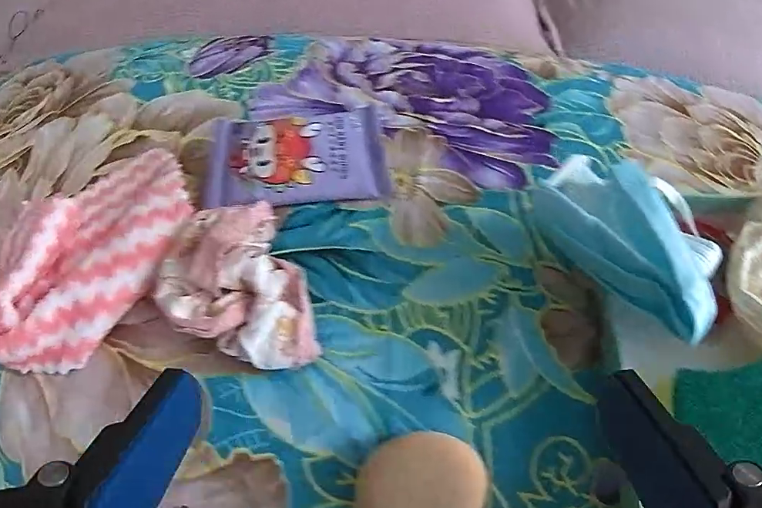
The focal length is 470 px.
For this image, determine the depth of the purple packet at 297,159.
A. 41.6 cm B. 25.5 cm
B
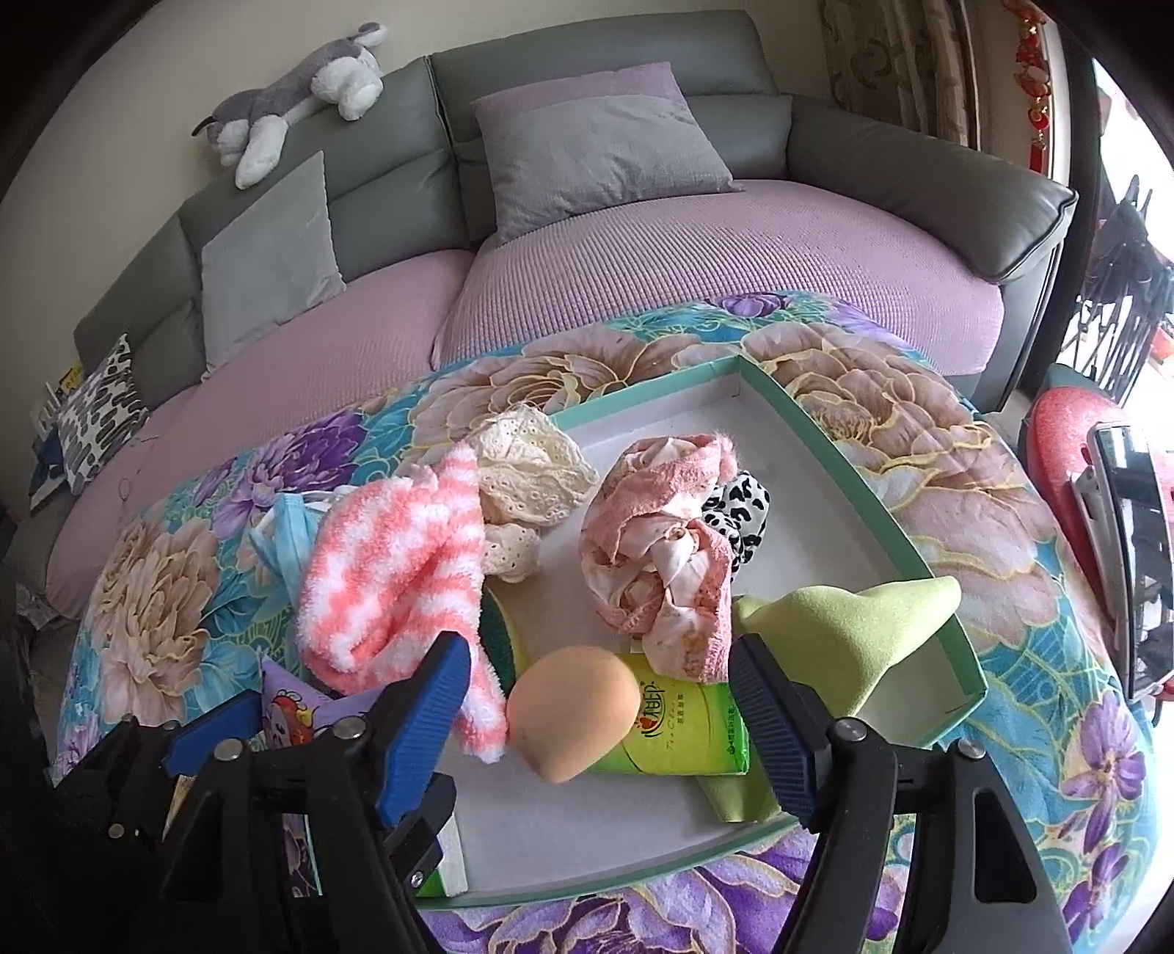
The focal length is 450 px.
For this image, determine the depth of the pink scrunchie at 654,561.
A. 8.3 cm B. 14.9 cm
B
